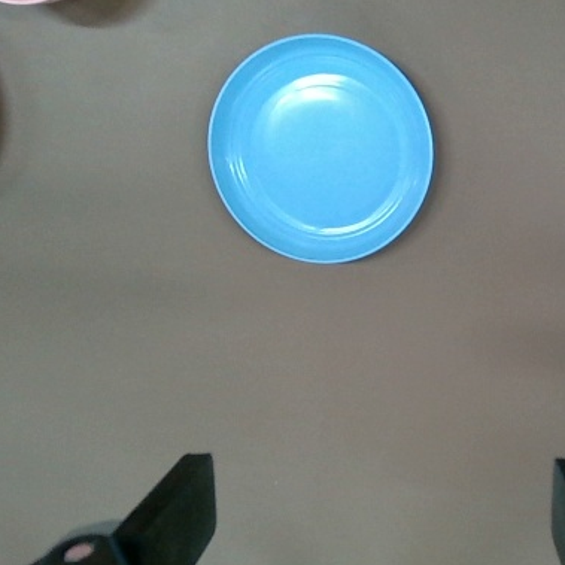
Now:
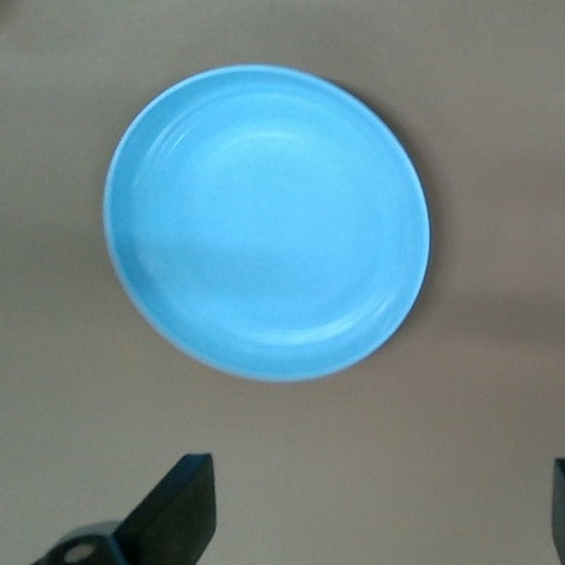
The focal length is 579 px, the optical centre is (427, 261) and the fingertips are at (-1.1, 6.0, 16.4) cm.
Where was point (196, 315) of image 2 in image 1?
[268, 215]
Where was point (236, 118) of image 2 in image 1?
[300, 73]
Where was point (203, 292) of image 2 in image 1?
[272, 200]
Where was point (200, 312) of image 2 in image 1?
[271, 213]
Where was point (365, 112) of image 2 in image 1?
[390, 66]
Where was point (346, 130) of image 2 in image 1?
[376, 83]
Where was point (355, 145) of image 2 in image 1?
[382, 94]
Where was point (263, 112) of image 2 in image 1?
[319, 69]
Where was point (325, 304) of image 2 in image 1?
[356, 211]
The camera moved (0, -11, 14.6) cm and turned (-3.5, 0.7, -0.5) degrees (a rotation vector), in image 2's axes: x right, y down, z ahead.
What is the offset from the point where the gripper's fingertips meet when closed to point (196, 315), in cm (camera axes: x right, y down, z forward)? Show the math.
In image 1: (268, 215)
Lens distortion: small
With the camera's turn undone = (268, 215) rotated by (3.5, -0.7, 0.5) degrees = (260, 178)
Parallax in y = 178 - 315 = -137 px
Pixels from centre = 178 - 261 = -83 px
Depth = (focal length * move down - pixels from centre * move ahead) / parallax = (579 * (-11) - (-83) * 14.6) / (-137) = (-6369 - (-1211.8)) / (-137) = -5157.2 / (-137) = 37.6 cm
Right of the camera = (x - centre x) * depth / focal length = (196 - 427) * 37.6 / 579 = -15.0 cm
Down from the camera = (y - centre y) * depth / focal length = (315 - 261) * 37.6 / 579 = 3.5 cm
Offset = (right, down, depth) - fingertips = (-15.0, 3.5, 37.6) - (-1.1, 6.0, 16.4) = (-13.9, -2.5, 21.2) cm
Would closing now pinch that exact spot? no
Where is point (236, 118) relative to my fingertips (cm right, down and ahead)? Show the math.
In image 1: (300, 73)
Lens distortion: small
With the camera's turn undone = (300, 73) rotated by (3.5, -0.7, 0.5) degrees = (291, 31)
Parallax in y = 31 - 118 = -87 px
Pixels from centre = 31 - 261 = -230 px
Depth = (focal length * move down - pixels from centre * move ahead) / parallax = (579 * (-11) - (-230) * 14.6) / (-87) = (-6369 - (-3358)) / (-87) = -3011 / (-87) = 34.6 cm
Right of the camera = (x - centre x) * depth / focal length = (236 - 427) * 34.6 / 579 = -11.4 cm
Down from the camera = (y - centre y) * depth / focal length = (118 - 261) * 34.6 / 579 = -8.5 cm
Offset = (right, down, depth) - fingertips = (-11.4, -8.5, 34.6) - (-1.1, 6.0, 16.4) = (-10.3, -14.5, 18.2) cm
Would closing now pinch that exact spot? no
